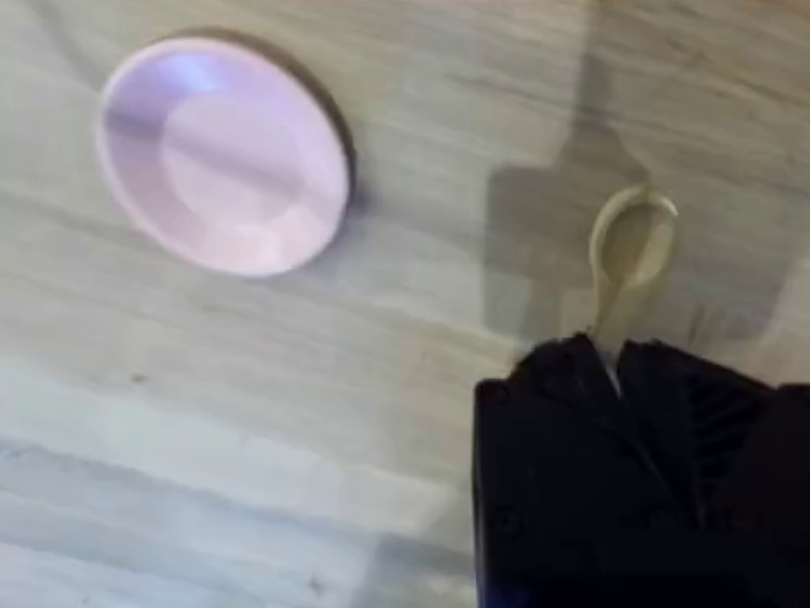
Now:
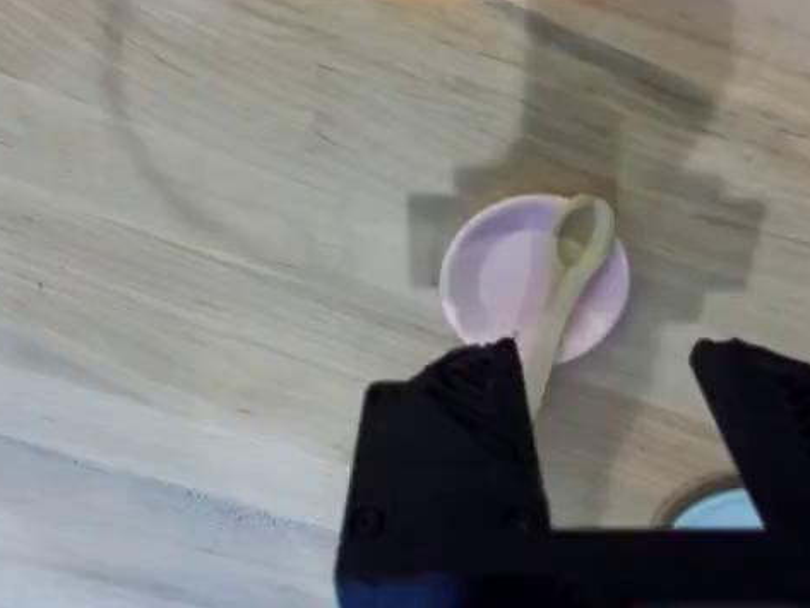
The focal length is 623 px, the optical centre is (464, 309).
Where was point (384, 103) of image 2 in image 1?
out of view
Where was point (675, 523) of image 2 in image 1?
hidden
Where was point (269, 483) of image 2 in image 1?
[30, 417]
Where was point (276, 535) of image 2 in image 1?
[59, 472]
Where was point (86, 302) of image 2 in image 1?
out of view
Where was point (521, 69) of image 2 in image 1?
out of view
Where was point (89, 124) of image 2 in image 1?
out of view
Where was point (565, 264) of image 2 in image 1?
moved
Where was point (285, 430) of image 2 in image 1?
[24, 358]
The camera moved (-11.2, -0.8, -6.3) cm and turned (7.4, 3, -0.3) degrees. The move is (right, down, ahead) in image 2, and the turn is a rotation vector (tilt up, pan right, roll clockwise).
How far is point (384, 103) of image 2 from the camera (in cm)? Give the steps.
Match in image 1: out of view, so can't triangulate
Estimated depth ≈ 24.2 cm
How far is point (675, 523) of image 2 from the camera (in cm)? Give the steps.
Match in image 1: hidden, so can't triangulate
Estimated depth ≈ 33.0 cm
